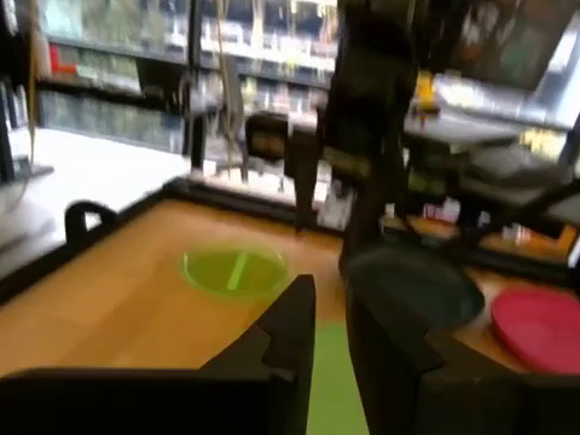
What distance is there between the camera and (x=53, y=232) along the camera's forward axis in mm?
2124

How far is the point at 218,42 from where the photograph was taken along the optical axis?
3.10 m

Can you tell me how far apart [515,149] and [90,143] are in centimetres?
337.3

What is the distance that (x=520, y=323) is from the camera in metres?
0.52

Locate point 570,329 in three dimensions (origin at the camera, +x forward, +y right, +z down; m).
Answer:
(0.529, 0.386, 0.154)

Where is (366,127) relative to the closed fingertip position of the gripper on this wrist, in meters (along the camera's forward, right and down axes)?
(0.214, 0.053, -0.094)

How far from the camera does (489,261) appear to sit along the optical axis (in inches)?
25.85

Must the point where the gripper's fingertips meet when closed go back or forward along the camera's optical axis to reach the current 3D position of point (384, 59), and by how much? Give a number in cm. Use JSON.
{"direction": "forward", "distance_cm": 21.5}

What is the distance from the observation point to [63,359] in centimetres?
36.0

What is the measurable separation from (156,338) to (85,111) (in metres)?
3.50

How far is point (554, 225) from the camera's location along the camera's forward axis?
0.80m

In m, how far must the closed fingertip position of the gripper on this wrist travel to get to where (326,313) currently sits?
0.39

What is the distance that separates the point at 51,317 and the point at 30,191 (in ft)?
8.44

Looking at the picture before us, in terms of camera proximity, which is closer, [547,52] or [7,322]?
[7,322]

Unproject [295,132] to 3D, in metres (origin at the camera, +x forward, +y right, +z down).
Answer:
(0.327, 0.005, -0.071)

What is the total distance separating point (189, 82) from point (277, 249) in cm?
176.0

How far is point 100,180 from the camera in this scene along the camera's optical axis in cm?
285.0

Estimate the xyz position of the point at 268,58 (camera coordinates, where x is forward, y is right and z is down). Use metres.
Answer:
(3.097, -0.167, -1.256)

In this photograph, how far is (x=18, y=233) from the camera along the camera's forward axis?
2.07 m

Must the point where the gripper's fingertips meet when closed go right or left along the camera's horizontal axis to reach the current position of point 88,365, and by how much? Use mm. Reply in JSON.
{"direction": "left", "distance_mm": 197}

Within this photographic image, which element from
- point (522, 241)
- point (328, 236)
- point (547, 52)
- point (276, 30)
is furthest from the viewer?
point (276, 30)

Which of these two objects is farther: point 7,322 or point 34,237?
point 34,237

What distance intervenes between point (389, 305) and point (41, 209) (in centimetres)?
271.6

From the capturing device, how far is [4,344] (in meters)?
0.36

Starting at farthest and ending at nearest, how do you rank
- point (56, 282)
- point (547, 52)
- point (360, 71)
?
1. point (547, 52)
2. point (56, 282)
3. point (360, 71)

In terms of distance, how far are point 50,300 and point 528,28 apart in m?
1.16
